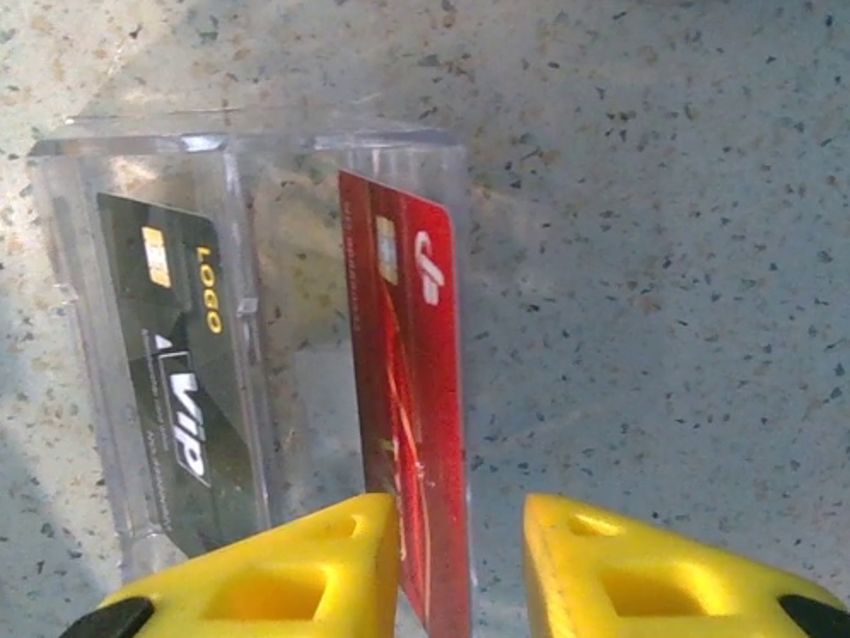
Question: If someone at the camera is told to take the leftmost of the two, which do they pick, the black credit card at (176, 359) or the red credit card at (412, 374)?
A. the black credit card
B. the red credit card
Answer: A

Question: If the image were mirrored left-to-right, which side would the red credit card at (412, 374) be on relative to the black credit card at (176, 359), right or left?
A. right
B. left
Answer: B

